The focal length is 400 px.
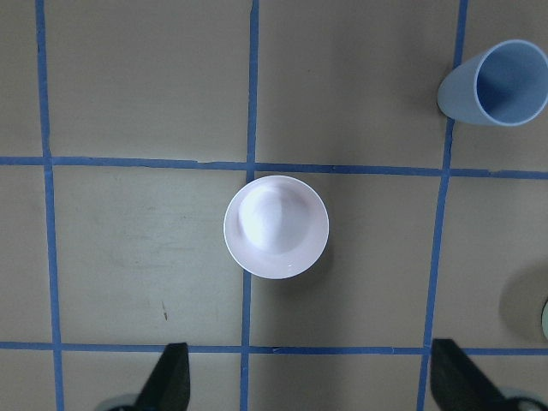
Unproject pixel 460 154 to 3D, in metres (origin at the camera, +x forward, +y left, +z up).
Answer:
(0.488, -0.226, 0.065)

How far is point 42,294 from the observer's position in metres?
0.497

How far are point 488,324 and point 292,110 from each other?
38.0cm

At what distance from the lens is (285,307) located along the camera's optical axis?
0.512 metres

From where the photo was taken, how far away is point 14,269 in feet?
1.610

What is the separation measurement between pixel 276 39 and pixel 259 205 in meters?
0.194

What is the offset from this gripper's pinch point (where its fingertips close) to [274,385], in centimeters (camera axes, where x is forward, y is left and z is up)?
(36.9, 1.5, -18.1)

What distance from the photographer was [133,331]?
0.510 metres

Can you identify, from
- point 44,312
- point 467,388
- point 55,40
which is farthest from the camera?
point 44,312

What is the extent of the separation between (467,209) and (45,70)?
531 mm

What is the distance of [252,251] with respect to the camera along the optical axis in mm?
487

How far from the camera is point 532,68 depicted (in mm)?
393

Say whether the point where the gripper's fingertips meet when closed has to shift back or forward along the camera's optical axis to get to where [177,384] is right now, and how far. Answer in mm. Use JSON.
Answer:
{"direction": "back", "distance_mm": 30}

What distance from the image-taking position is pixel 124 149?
1.549ft

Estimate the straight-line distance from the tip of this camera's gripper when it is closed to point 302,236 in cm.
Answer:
33.4

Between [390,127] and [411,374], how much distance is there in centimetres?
32.9

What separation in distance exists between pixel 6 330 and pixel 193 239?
269mm

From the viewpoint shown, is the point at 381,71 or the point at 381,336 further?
the point at 381,336

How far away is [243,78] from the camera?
46.4 centimetres

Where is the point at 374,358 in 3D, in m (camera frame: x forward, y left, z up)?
(0.528, -0.131, -0.201)

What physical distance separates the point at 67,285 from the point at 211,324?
0.186m

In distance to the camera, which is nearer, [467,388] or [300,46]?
[467,388]

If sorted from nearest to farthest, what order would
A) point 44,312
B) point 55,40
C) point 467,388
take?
point 467,388 → point 55,40 → point 44,312

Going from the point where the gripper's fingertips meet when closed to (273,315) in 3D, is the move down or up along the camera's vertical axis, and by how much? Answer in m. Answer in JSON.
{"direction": "down", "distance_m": 0.083}

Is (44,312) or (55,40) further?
(44,312)

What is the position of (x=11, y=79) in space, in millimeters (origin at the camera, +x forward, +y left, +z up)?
(454, 304, 147)

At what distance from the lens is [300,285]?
19.99 inches
